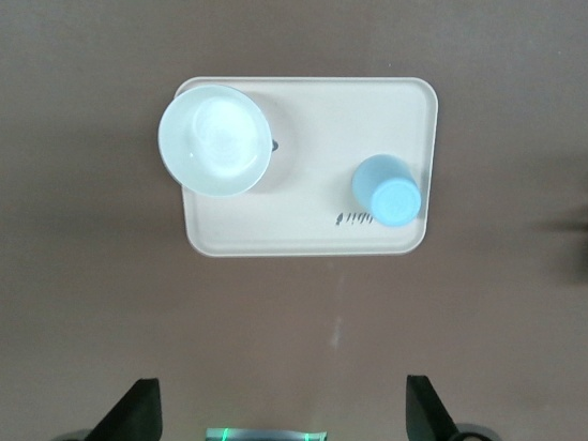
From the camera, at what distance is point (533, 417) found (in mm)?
651

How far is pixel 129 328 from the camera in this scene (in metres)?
0.59

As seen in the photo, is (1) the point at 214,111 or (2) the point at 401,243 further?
(2) the point at 401,243

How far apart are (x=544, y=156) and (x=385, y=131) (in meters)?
0.21

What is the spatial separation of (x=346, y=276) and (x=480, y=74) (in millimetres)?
300

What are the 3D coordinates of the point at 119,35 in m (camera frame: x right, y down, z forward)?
(-0.190, -0.201, 0.461)

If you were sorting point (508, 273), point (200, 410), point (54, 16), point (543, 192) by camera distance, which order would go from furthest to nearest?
point (200, 410), point (508, 273), point (543, 192), point (54, 16)

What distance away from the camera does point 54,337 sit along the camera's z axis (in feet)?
1.94

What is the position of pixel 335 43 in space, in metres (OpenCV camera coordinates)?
(0.047, -0.198, 0.464)

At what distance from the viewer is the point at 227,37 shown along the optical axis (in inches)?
18.19

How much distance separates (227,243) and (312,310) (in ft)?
0.50

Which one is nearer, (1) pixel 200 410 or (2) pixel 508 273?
(2) pixel 508 273

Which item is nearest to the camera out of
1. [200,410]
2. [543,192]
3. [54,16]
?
[54,16]

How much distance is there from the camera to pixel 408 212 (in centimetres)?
44.1

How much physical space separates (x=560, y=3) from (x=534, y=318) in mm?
414

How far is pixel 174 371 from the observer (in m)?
0.61

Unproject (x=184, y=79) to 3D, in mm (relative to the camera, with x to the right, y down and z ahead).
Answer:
(-123, -159, 477)

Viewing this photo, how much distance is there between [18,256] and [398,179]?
1.604 feet

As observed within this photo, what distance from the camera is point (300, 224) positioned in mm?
535

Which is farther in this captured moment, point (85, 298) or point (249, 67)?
point (85, 298)

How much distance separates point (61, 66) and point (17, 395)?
481 mm

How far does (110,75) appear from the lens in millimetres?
475

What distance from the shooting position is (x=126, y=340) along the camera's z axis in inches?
23.35
